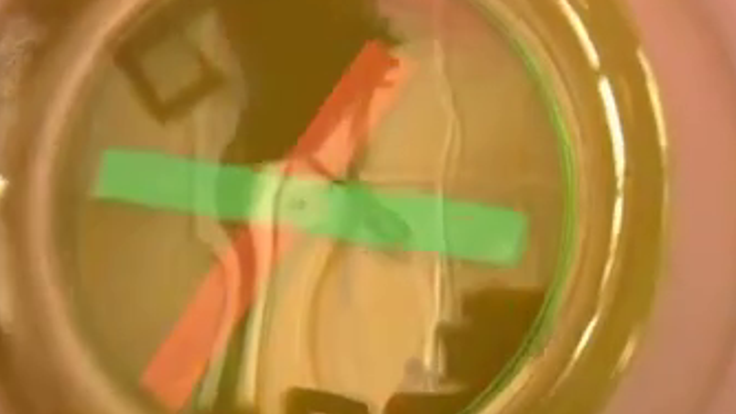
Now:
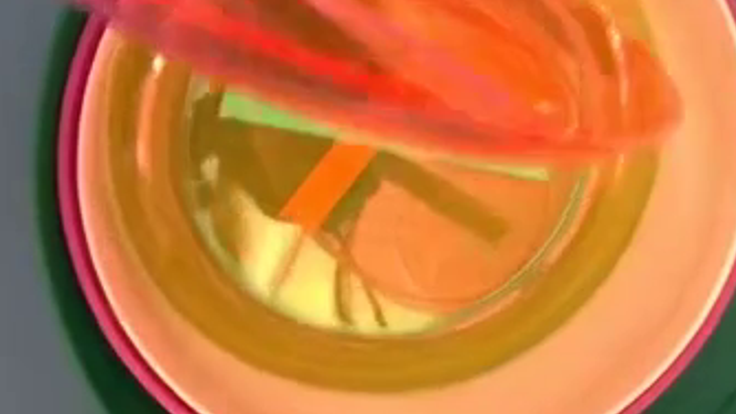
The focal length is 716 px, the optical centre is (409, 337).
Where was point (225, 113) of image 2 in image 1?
[103, 192]
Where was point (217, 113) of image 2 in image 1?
[88, 191]
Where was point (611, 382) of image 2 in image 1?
out of view
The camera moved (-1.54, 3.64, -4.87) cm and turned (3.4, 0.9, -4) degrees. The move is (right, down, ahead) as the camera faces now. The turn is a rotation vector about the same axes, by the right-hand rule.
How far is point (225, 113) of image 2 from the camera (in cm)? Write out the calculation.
Same point in image 1: (103, 192)
Lens distortion: small
Corrected for the turn = (103, 192) rotated by (-3.4, -0.9, 4) degrees = (102, 214)
Parallax in x = 102 - 225 = -123 px
Pixels from centre = 102 - 409 = -307 px
Depth = (focal length · move right - pixels from centre · move ahead) / parallax = (716 · (-1.54) - (-307) · (-4.87)) / (-123) = (-1102.64 - 1495.09) / (-123) = -2597.73 / (-123) = 21.1 cm
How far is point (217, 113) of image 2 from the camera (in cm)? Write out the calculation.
Same point in image 1: (88, 191)
Lens distortion: small
Corrected for the turn = (88, 191) rotated by (-3.4, -0.9, 4) degrees = (88, 212)
Parallax in x = 88 - 217 = -129 px
Pixels from centre = 88 - 409 = -321 px
Depth = (focal length · move right - pixels from centre · move ahead) / parallax = (716 · (-1.54) - (-321) · (-4.87)) / (-129) = (-1102.64 - 1563.27) / (-129) = -2665.91 / (-129) = 20.7 cm
